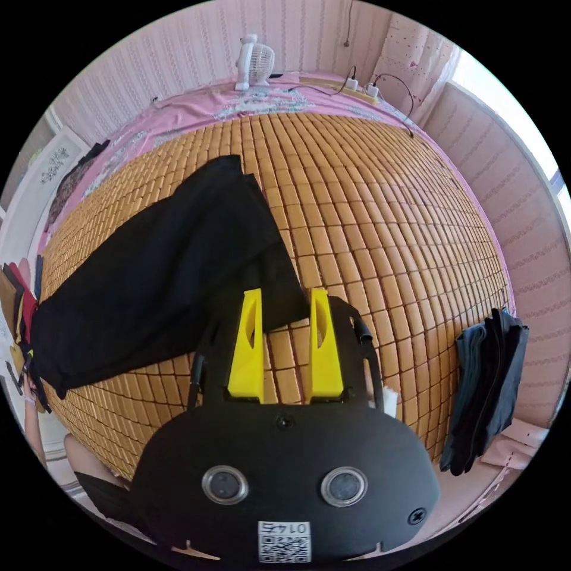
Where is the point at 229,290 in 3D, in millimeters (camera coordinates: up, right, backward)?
(1, -67, -189)

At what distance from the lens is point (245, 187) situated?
0.224m

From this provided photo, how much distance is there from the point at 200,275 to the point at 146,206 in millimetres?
221

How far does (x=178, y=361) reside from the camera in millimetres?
172

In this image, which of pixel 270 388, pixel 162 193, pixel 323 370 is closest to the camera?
pixel 323 370

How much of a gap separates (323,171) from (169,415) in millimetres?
446

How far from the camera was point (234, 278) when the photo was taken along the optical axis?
0.631 ft

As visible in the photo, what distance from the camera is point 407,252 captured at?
21.0cm

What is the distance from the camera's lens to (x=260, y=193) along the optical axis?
0.224 m

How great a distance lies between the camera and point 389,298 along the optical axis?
0.634 feet

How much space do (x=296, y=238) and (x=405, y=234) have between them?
0.180 meters

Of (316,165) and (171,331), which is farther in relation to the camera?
(316,165)

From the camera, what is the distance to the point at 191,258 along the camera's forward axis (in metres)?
0.193

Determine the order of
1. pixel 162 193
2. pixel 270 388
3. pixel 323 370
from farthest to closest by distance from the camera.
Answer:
pixel 162 193 → pixel 270 388 → pixel 323 370

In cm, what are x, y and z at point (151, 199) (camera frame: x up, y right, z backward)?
(18.1, -26.6, -23.4)

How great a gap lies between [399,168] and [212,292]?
0.450 metres

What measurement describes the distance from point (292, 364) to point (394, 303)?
15.0 centimetres

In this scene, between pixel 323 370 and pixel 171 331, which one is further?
pixel 171 331

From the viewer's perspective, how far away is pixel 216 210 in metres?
0.211

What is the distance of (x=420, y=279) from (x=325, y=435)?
25.4 centimetres

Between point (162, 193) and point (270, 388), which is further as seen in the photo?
point (162, 193)

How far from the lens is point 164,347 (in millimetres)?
173

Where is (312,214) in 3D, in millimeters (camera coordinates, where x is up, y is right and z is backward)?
(109, 37, -220)
